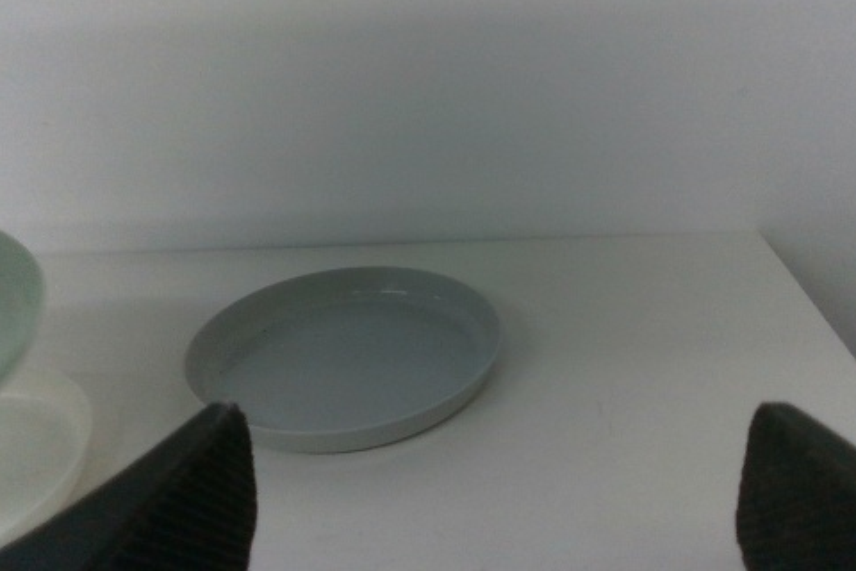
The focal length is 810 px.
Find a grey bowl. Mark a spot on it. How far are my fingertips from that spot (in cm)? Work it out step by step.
Where the fingertips would meet: pixel (500, 463), depth: about 11.9 cm
Grey bowl: pixel (350, 357), depth: about 49.2 cm
Forward = object depth - fingertip depth = 49.2 - 11.9 = 37.3 cm
Right of the fingertips: about -7.1 cm
Down from the fingertips: about 3.5 cm
Straight-line distance = sqrt(forward^2 + right^2 + down^2) = sqrt(37.3^2 + (-7.1)^2 + 3.5^2) = 38.1 cm
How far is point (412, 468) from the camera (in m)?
0.402
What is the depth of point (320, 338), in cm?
51.1
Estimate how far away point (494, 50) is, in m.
0.599
